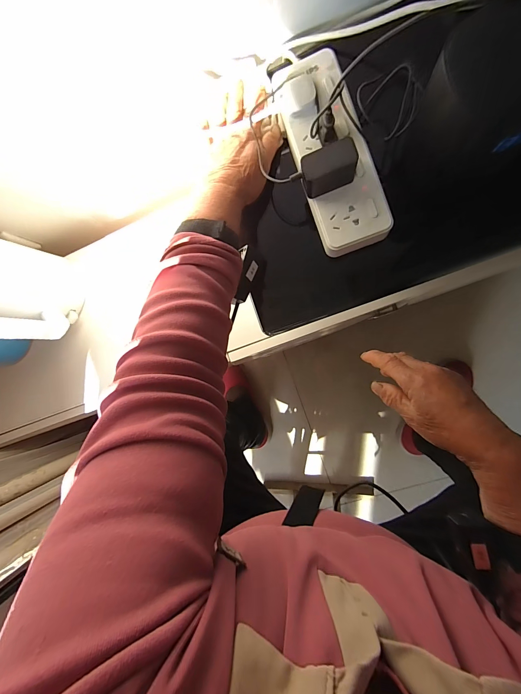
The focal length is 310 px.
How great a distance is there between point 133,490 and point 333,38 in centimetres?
52.3

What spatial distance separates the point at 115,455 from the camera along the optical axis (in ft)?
0.66

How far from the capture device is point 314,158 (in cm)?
31.5

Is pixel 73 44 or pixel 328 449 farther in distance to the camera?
pixel 328 449

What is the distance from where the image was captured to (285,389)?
82.1 centimetres

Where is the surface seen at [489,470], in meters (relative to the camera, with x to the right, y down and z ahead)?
(0.204, 0.111, 0.275)

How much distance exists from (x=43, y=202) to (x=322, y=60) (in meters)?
0.50

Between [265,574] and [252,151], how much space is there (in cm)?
42.0

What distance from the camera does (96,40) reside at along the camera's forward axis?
1.606 ft

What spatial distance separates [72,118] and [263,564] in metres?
0.70

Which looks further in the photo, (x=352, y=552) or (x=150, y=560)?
(x=352, y=552)

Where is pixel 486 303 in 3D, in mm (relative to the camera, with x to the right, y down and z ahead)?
(547, -105, 746)

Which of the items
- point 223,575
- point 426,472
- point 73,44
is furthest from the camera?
point 426,472

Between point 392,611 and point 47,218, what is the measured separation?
0.73 m

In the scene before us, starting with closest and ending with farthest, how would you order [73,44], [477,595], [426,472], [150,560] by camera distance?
[150,560] → [477,595] → [73,44] → [426,472]

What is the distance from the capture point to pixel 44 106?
1.611ft

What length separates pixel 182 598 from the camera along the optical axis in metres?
0.16

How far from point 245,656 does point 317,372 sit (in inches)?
26.11

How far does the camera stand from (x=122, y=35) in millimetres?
494

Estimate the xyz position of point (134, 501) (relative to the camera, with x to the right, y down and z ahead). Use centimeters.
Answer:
(-7.4, 9.1, 18.1)

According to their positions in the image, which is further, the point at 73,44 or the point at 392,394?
the point at 73,44

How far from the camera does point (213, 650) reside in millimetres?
154

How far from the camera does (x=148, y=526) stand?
17.5 cm
